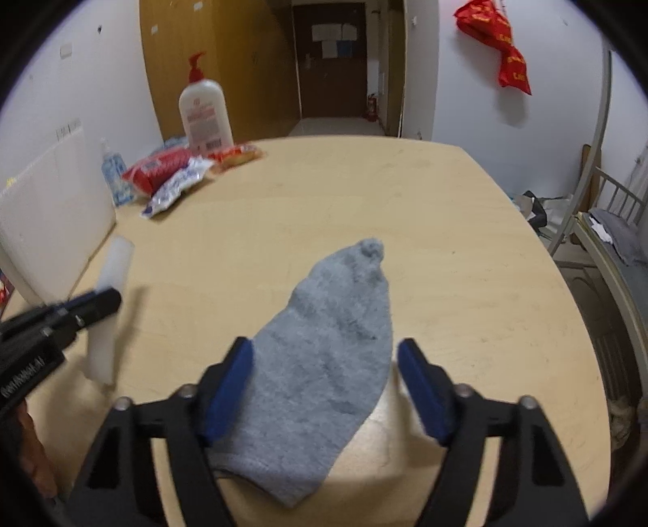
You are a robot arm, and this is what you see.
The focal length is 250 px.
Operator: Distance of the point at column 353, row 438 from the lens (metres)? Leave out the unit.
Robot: 0.105
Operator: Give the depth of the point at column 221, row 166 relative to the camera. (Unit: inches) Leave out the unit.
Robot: 12.7
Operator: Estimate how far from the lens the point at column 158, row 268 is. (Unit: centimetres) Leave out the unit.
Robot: 19.5
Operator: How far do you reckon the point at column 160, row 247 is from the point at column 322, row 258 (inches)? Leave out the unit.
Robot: 6.7
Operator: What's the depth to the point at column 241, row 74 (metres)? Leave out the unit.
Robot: 1.325
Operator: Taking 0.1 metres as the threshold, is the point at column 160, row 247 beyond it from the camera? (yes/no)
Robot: Yes
